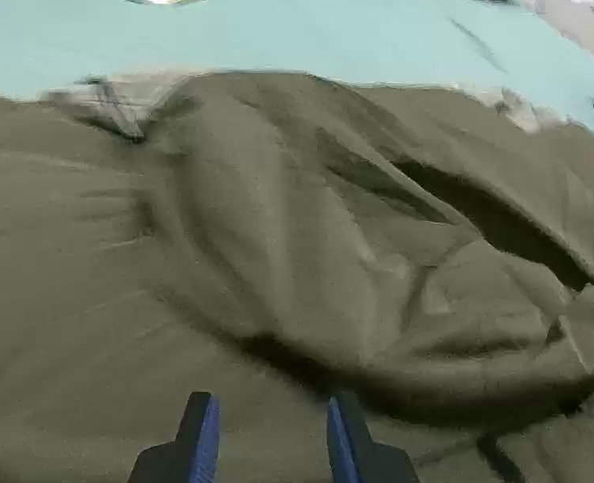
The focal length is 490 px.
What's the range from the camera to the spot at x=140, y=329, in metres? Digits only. 0.210
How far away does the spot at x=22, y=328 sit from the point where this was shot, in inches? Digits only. 7.6
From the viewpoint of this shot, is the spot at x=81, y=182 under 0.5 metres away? Yes
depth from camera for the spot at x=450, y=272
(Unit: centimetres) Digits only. 24.4
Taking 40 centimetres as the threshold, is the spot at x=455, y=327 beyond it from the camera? No
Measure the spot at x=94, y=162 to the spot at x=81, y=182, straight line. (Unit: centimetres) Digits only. 2.2
